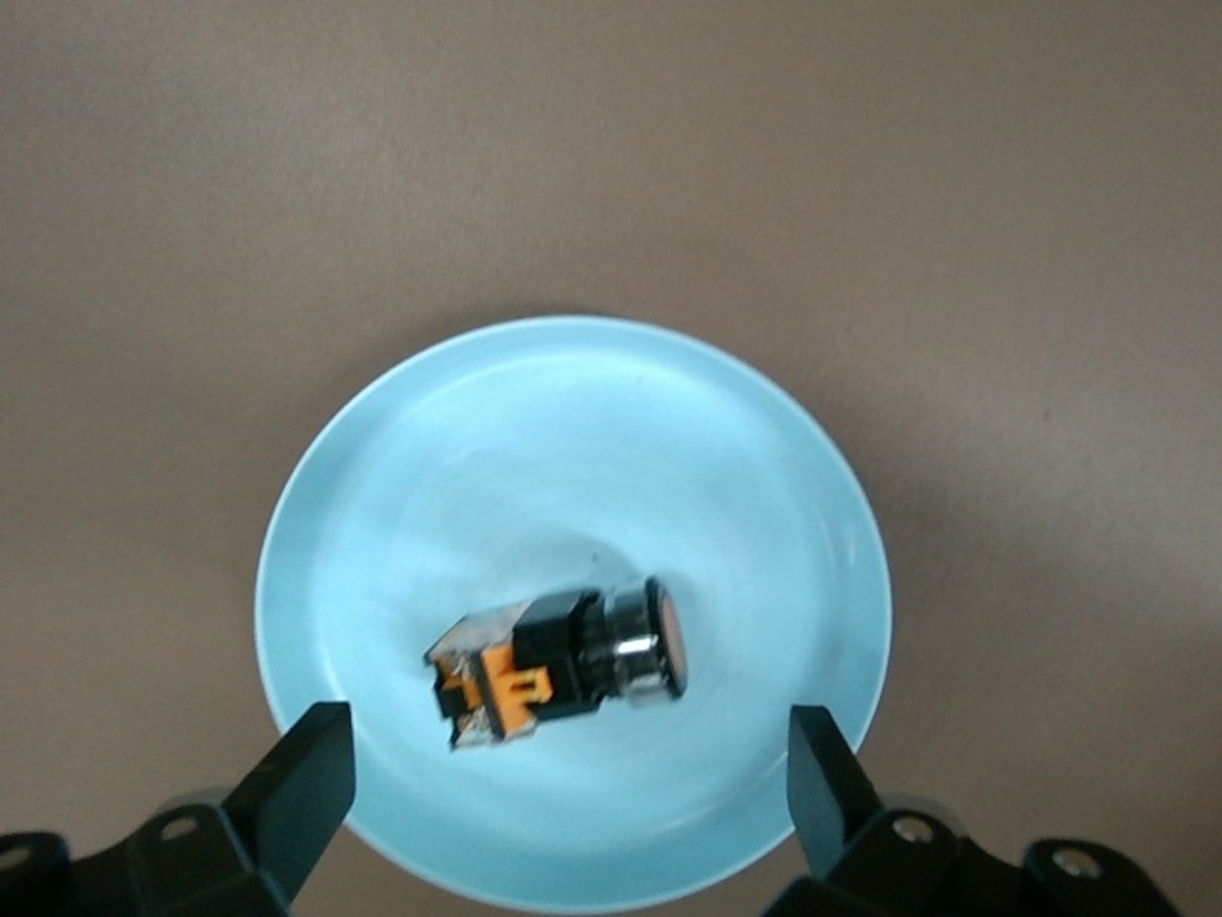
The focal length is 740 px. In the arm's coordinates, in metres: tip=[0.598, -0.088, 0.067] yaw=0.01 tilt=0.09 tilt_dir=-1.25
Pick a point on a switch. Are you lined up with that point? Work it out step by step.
Switch: at (564, 658)
Spot straight below the gripper: (574, 679)
Error right in the picture ≈ -0.002 m
Error up in the picture ≈ 0.006 m
Picture right, in the arm's axes = (cos(yaw), sin(yaw)) = (cos(0.01), sin(0.01)) = (1.000, 0.010)
Picture up, in the arm's axes = (-sin(yaw), cos(yaw)) = (-0.010, 1.000)
Move = error right * picture right + error up * picture up = -0.002 * (1.000, 0.010) + 0.006 * (-0.010, 1.000) = (-0.002, 0.006) m
New position = tip + move = (0.598, -0.088) + (-0.002, 0.006) = (0.596, -0.082) m
Length of the move = sqrt((-0.002)^2 + 0.006^2) = 0.006 m
Lined up (within 0.02 m)? 0.006 < 0.02, so yes
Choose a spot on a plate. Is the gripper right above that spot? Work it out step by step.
Plate: at (571, 442)
Spot straight below the gripper: (574, 679)
Error right in the picture ≈ 0.001 m
Error up in the picture ≈ 0.059 m
Picture right, in the arm's axes = (cos(yaw), sin(yaw)) = (cos(0.01), sin(0.01)) = (1.000, 0.010)
Picture up, in the arm's axes = (-sin(yaw), cos(yaw)) = (-0.010, 1.000)
Move = error right * picture right + error up * picture up = 0.001 * (1.000, 0.010) + 0.059 * (-0.010, 1.000) = (0.000, 0.059) m
New position = tip + move = (0.598, -0.088) + (0.000, 0.059) = (0.598, -0.029) m
Length of the move = sqrt(0.000^2 + 0.059^2) = 0.059 m
Lined up (within 0.02 m)? 0.059 >= 0.02, so no
